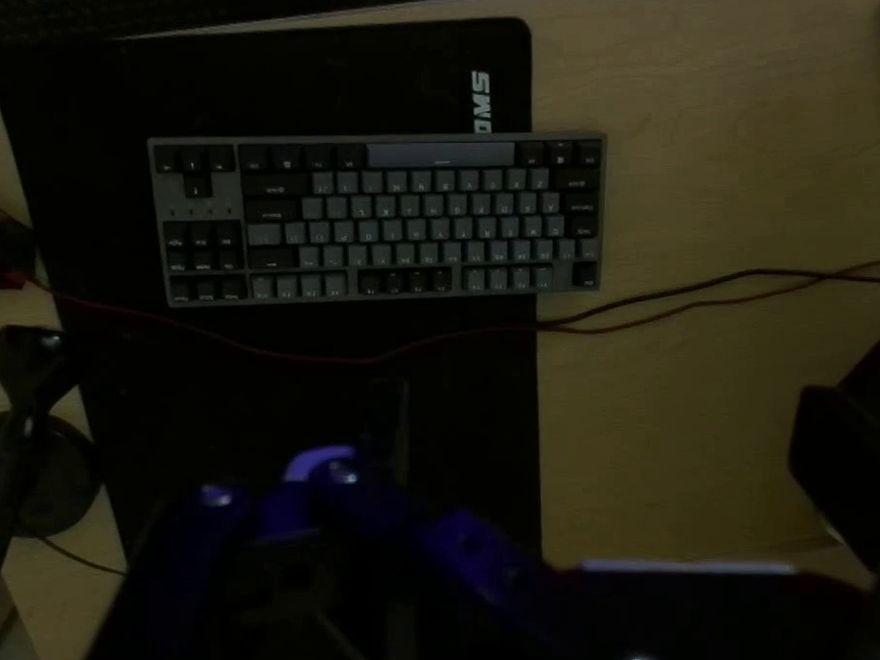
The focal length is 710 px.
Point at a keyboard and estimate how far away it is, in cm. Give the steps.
Position in the image: (402, 216)
Endpoints: (156, 222), (601, 216)
Span in the image = sqrt((601 - 156)^2 + (222 - 216)^2) = 445 px
Actual span ≈ 35.8 cm
Distance from the camera = focal length * actual span / span in the image = 710 * 35.8 / 445 = 57.1 cm
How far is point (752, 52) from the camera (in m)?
0.584
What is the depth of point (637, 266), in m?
0.639
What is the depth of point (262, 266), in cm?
57.1
